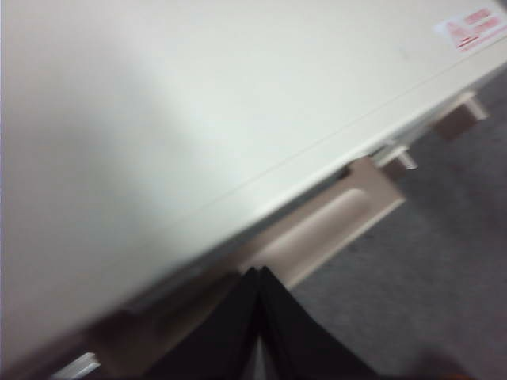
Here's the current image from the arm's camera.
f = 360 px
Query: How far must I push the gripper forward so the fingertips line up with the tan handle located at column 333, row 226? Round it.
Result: 1 in more.
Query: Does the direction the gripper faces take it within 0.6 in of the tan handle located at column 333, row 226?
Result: Nope.
